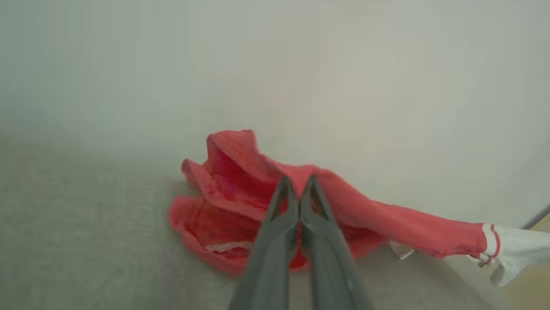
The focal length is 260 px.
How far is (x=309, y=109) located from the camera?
1.232 ft

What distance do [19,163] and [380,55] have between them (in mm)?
389

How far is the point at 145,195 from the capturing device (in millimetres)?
151

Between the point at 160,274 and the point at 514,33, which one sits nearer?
the point at 160,274

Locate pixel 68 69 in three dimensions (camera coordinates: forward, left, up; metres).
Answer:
(0.271, 0.207, 0.085)

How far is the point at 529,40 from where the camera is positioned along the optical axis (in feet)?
1.411

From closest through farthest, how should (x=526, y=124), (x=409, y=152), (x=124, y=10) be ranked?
(x=124, y=10)
(x=409, y=152)
(x=526, y=124)

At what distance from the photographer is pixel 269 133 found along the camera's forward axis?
37.5 centimetres

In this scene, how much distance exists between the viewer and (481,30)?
0.396 m

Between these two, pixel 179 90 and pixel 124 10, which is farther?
pixel 179 90

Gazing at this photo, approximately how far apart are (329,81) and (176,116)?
0.672ft

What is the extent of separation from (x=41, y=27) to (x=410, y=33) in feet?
1.397

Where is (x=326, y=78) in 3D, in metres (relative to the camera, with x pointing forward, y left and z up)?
(0.360, -0.072, 0.104)

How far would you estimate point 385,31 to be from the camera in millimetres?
351

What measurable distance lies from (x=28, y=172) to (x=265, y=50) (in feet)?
0.853

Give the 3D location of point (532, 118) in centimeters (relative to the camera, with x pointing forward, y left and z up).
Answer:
(54.5, -58.5, 8.4)

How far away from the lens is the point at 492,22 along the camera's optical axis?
394 mm

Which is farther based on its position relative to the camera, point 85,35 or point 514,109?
point 514,109

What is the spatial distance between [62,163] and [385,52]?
38.2cm

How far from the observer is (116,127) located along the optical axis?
31.1 cm

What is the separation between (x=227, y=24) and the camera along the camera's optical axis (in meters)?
0.294

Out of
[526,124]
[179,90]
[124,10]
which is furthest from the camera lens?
[526,124]

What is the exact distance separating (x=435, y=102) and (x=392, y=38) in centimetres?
15.9
